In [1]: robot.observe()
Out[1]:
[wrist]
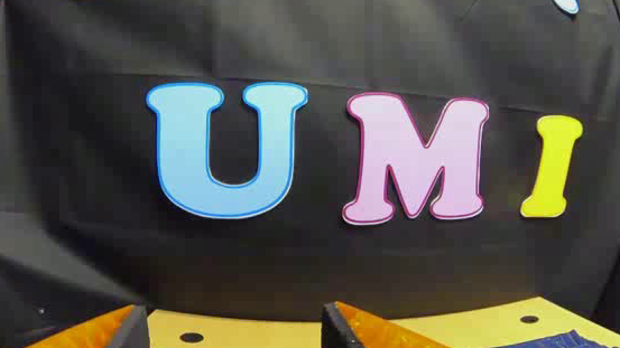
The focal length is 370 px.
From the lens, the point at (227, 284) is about 30.9 in away.
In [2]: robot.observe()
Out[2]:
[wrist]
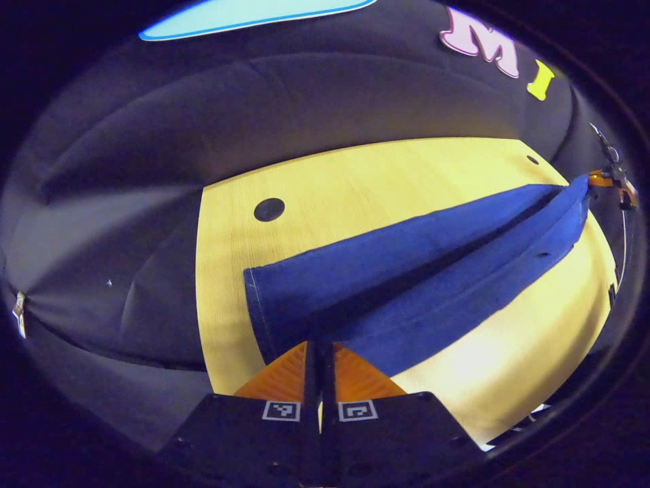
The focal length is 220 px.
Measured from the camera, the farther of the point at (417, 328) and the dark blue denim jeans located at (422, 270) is the dark blue denim jeans located at (422, 270).
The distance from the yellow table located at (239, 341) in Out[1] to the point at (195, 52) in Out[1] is 28.4 in.
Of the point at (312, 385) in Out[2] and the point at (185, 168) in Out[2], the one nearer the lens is the point at (312, 385) in Out[2].
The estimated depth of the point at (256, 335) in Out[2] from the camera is 9.3 in.
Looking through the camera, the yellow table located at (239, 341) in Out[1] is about 28.1 in away.
